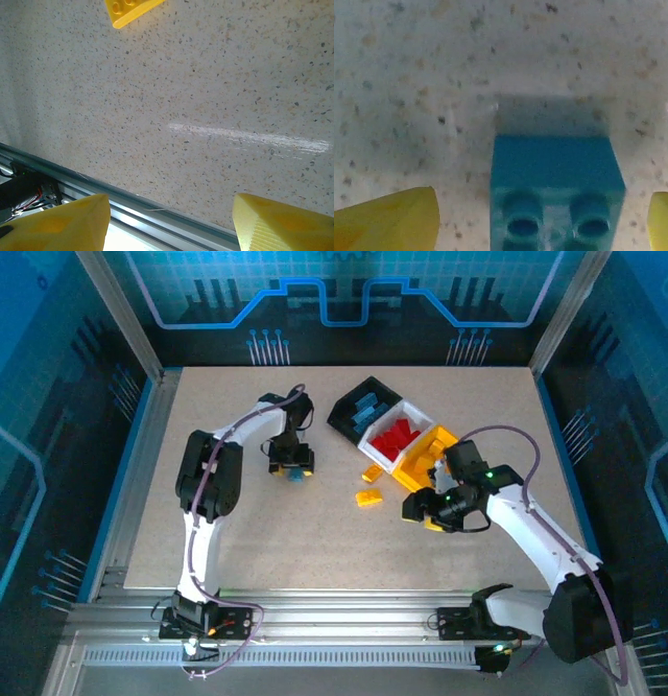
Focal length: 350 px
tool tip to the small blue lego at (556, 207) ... 0.01 m
